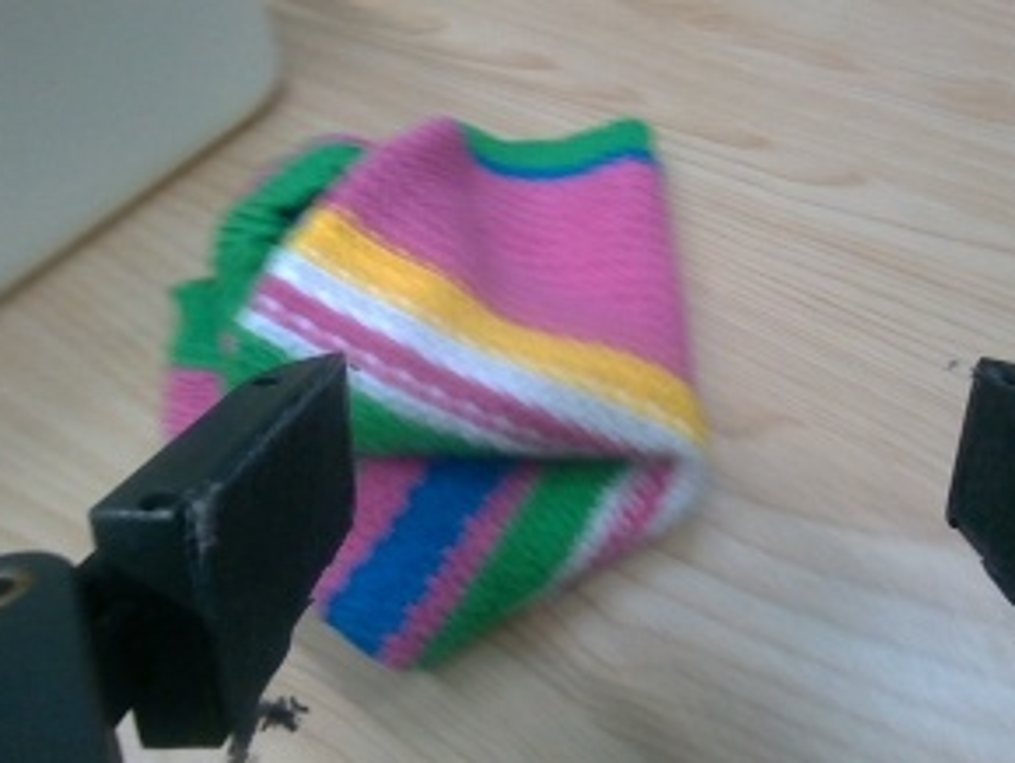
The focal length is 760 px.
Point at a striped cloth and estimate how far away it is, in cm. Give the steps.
Pixel: (449, 253)
Opposite edges: (388, 146), (472, 639)
Span in pixels = √((472 - 388)² + (639 - 146)²) = 500 px
True span ≈ 11.7 cm
Distance = focal length × true span / span in pixels = 760 × 11.7 / 500 = 17.8 cm
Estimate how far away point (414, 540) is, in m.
0.161
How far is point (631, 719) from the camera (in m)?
0.152
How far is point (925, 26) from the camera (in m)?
0.299
